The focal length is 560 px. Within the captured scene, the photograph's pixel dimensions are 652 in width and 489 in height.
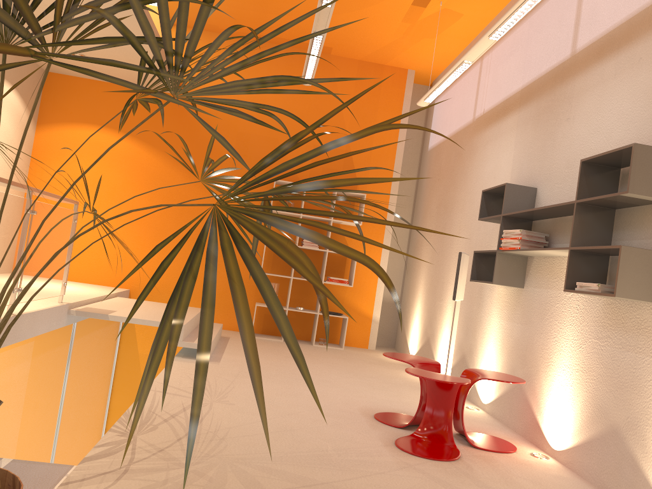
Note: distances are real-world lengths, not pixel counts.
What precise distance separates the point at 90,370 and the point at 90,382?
161 mm

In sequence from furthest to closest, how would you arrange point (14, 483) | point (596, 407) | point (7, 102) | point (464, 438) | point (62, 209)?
point (7, 102)
point (62, 209)
point (464, 438)
point (596, 407)
point (14, 483)

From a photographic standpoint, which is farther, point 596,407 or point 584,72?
point 584,72

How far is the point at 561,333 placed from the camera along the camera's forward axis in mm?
3740

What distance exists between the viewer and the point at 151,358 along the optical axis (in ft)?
4.01

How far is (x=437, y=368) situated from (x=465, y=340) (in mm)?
1584

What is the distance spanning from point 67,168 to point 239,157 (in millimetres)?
5940

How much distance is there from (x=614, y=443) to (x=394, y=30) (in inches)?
200

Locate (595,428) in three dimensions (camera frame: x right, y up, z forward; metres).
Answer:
(1.54, -1.05, 3.23)

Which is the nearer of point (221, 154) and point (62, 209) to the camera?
point (62, 209)

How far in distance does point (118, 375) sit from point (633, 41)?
21.5 feet

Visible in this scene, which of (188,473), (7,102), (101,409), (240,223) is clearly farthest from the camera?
(101,409)

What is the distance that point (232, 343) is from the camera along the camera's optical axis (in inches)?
249

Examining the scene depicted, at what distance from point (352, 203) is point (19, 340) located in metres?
4.56

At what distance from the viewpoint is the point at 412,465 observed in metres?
3.05

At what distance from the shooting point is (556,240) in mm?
3977

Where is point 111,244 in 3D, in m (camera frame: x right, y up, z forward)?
(-2.75, 0.00, 7.24)

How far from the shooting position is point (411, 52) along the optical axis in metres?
7.16

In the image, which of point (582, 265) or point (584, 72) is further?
point (584, 72)

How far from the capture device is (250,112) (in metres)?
7.48

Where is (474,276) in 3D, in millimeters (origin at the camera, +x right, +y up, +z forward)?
(1260, -268, 4807)

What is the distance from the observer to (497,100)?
5497 mm

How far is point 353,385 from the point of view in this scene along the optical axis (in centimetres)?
498
